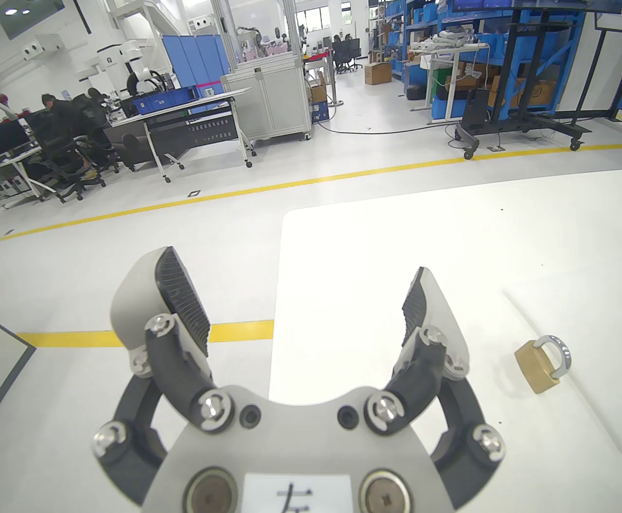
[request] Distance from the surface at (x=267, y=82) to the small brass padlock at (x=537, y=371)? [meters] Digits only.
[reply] 3.39
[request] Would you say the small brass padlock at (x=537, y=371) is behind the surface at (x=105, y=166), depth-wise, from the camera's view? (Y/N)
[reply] N.
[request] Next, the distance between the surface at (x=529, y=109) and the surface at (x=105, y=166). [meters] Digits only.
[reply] 5.80
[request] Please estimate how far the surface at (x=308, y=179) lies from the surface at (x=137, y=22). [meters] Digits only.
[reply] 6.08
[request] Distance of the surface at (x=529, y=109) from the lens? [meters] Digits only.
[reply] 2.22
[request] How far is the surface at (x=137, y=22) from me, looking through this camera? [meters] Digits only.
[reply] 4.50
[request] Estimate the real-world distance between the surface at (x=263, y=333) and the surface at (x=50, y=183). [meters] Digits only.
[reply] 4.73
